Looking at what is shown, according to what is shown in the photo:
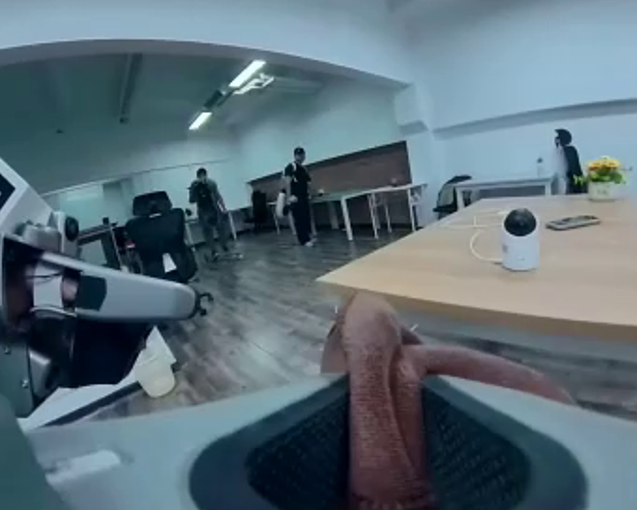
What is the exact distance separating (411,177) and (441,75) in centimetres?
152.9

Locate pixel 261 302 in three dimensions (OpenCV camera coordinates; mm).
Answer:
(-544, 450, 2742)

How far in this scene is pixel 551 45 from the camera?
1896mm

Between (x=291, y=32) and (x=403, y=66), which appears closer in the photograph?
(x=291, y=32)

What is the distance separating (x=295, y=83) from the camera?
14.506 ft

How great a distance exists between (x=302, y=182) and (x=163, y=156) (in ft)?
11.769

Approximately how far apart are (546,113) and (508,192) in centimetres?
108.2

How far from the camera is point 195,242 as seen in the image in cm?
619.9

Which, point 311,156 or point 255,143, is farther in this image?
point 255,143

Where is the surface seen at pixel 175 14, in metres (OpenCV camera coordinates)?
(-1.108, -1.619, 1.588)

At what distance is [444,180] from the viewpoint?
3610 mm

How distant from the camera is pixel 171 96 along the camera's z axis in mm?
5222

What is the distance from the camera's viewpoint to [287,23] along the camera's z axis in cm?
209.9

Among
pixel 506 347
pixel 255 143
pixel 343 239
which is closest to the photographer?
pixel 506 347

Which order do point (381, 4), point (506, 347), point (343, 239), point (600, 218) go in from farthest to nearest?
1. point (343, 239)
2. point (381, 4)
3. point (506, 347)
4. point (600, 218)

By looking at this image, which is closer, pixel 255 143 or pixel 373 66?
pixel 373 66

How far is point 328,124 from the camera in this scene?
16.160 feet

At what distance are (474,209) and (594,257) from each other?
785 millimetres

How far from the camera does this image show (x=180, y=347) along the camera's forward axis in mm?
2148

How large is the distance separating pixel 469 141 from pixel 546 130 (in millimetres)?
1007

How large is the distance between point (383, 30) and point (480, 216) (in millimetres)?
3155

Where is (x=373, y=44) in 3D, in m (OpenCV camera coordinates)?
(0.515, -2.408, 2.709)

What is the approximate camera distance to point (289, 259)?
4.158 metres
